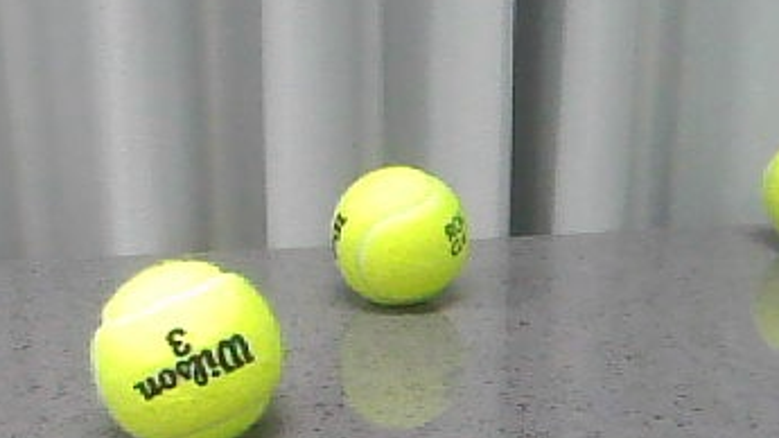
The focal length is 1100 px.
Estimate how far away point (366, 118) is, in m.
0.675
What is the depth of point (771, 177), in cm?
60.6
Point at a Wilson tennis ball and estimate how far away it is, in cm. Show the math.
Position in the image: (186, 357)
Opposite edges: (91, 355), (283, 355)
Apparent size = 283 − 91 = 192 px
True size ≈ 6.7 cm
Distance = focal length × true size / apparent size = 1100 × 6.7 / 192 = 38.4 cm
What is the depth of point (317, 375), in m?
0.466
